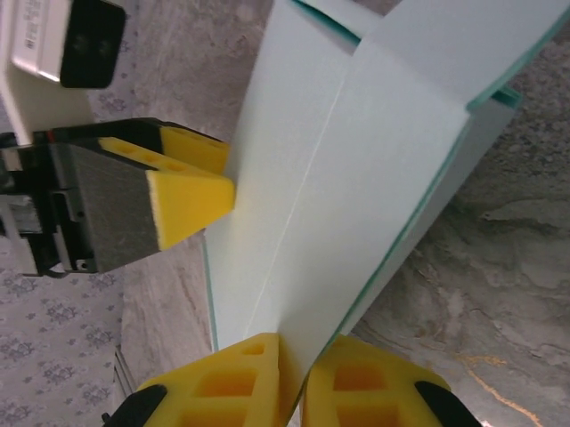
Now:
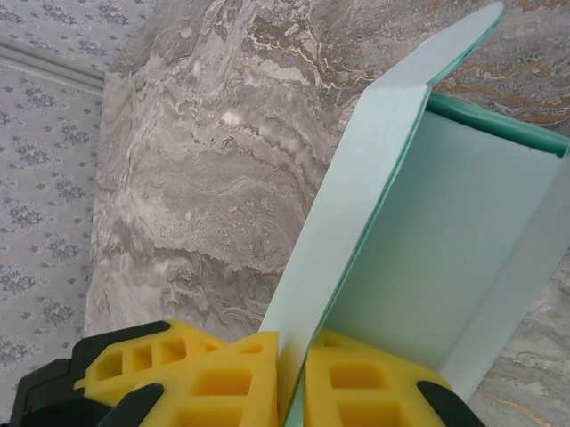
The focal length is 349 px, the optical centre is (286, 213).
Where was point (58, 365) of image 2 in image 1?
moved
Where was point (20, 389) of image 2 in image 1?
moved
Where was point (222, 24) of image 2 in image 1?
out of view
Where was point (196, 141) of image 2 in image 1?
[212, 45]
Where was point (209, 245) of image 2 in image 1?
hidden
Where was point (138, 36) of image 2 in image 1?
out of view
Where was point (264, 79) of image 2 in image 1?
out of view
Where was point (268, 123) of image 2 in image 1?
hidden
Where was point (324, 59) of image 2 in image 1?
out of view
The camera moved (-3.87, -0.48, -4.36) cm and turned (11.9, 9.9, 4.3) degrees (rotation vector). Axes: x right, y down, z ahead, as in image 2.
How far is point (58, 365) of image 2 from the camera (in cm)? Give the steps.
Same point in image 1: it moved, so can't triangulate
Depth by eye ≈ 13.9 cm
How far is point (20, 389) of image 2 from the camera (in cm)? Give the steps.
Same point in image 1: it moved, so can't triangulate
Depth by eye ≈ 13.4 cm
